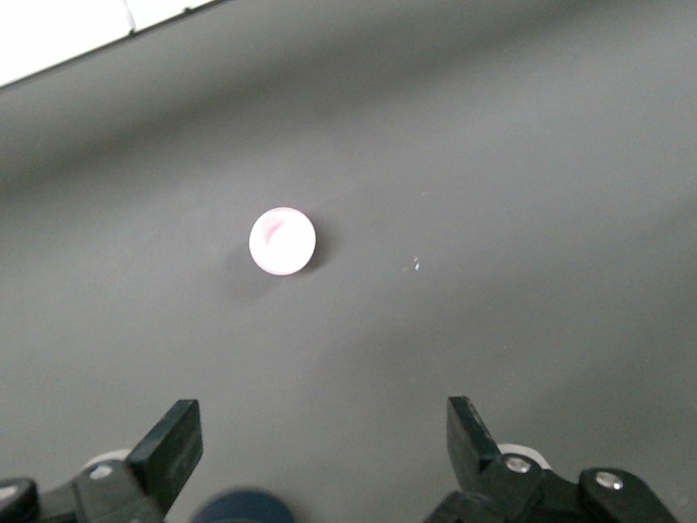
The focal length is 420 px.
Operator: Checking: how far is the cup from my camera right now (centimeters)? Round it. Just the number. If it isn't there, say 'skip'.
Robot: 54
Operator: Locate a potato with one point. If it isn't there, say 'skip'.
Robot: skip
